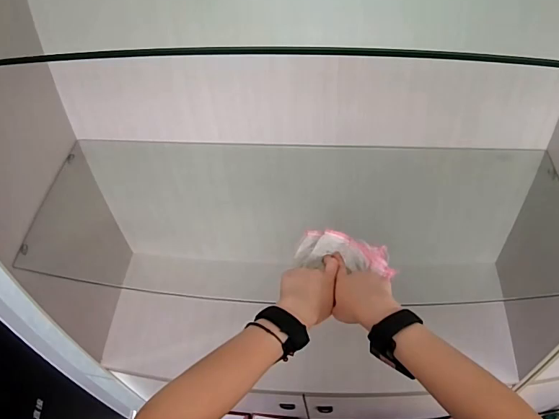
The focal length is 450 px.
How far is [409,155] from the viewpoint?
83.7 cm

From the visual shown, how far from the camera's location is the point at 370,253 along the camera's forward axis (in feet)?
2.054

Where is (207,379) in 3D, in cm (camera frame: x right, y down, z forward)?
(-7.3, 16.4, 40.3)

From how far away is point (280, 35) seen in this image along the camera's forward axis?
63.1 centimetres

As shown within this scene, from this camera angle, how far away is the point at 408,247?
1.089 metres

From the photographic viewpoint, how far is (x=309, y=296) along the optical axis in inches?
20.65

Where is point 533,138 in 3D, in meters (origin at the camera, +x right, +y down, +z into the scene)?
(0.494, -0.128, 0.757)

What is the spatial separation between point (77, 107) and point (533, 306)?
1046mm

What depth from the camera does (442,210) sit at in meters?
0.971

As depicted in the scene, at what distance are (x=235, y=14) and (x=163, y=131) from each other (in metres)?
0.309

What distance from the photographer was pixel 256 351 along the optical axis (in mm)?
441

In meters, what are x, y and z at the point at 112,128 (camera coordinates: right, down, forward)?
(-0.343, -0.152, 0.844)

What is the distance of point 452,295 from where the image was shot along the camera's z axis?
4.122 feet

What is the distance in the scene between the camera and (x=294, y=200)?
982 mm
